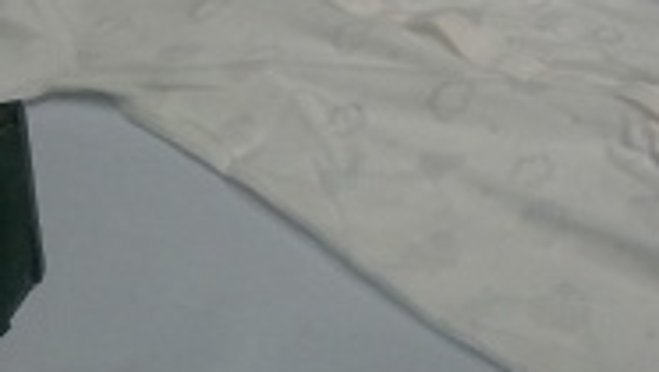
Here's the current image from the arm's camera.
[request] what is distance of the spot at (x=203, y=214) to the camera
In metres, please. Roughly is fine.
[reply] 0.24 metres.
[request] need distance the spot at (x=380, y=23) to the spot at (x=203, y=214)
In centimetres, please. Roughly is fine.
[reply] 13 centimetres.
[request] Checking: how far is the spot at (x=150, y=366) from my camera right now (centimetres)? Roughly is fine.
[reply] 20 centimetres.
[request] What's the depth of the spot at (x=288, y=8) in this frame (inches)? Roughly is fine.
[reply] 14 inches.
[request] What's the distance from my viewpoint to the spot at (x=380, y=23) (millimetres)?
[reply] 330 millimetres.
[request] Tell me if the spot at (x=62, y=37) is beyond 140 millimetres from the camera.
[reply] Yes.
